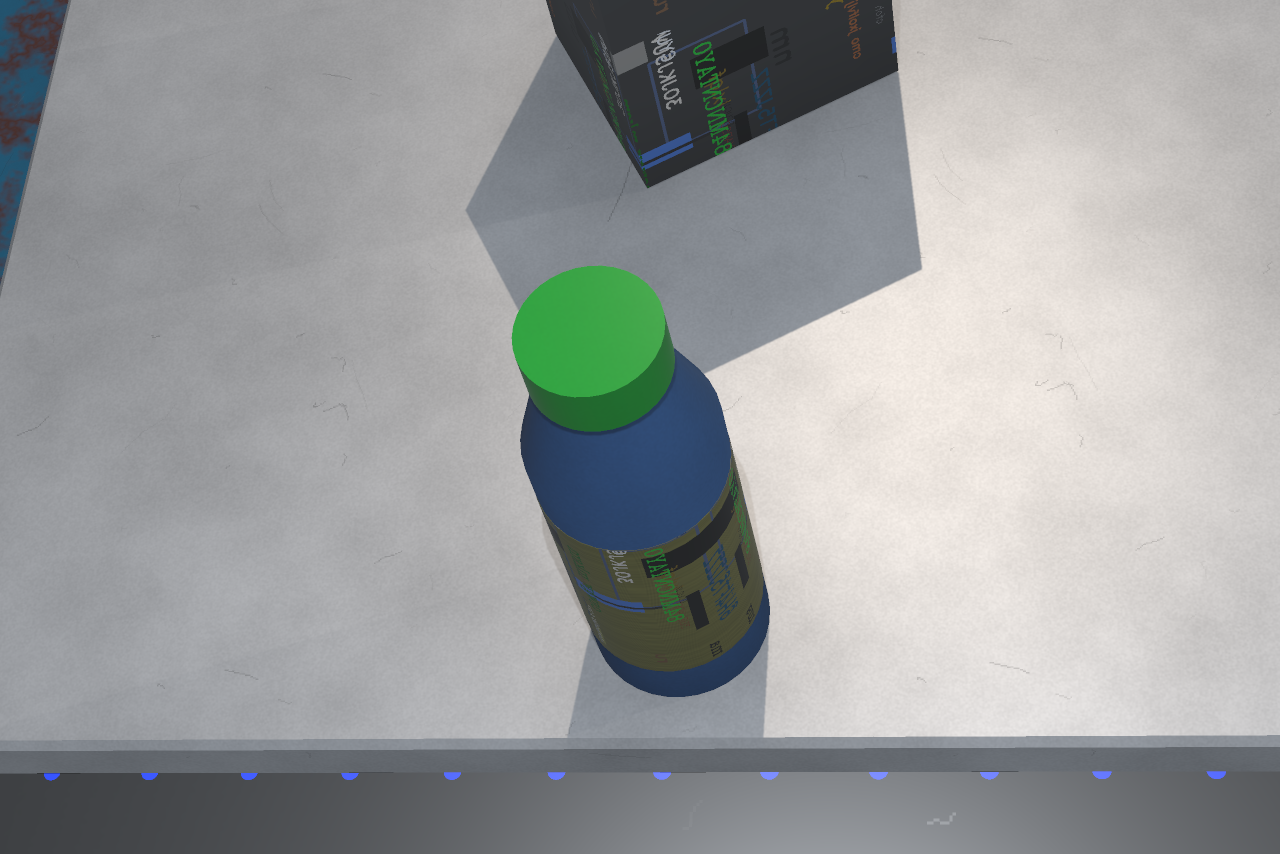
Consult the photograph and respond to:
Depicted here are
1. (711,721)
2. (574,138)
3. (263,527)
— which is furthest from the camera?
(574,138)

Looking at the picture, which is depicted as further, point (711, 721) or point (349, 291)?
point (349, 291)

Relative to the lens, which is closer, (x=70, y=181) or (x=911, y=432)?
(x=911, y=432)

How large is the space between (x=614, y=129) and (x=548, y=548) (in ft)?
0.413

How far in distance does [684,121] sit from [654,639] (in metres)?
0.155

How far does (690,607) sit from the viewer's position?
1.631 ft

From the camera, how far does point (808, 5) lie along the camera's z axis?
58.0 centimetres

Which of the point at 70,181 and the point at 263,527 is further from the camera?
the point at 70,181

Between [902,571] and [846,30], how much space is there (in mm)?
148

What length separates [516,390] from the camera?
0.586 meters

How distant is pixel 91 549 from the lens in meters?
0.582

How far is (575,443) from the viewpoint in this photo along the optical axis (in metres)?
0.448

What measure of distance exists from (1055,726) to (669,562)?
0.104 metres

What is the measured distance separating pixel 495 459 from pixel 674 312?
0.200 ft

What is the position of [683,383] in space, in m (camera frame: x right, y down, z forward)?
(0.009, -0.009, 0.453)

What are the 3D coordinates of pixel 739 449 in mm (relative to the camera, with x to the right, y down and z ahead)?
(25, 6, 566)

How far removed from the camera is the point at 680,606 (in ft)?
1.625

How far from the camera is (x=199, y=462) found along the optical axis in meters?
0.590

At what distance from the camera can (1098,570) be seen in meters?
0.535

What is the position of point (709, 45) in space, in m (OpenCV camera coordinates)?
(0.018, -0.096, 0.576)

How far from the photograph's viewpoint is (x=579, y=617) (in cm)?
55.0

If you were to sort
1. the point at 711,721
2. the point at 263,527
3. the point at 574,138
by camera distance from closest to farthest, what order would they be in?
1. the point at 711,721
2. the point at 263,527
3. the point at 574,138
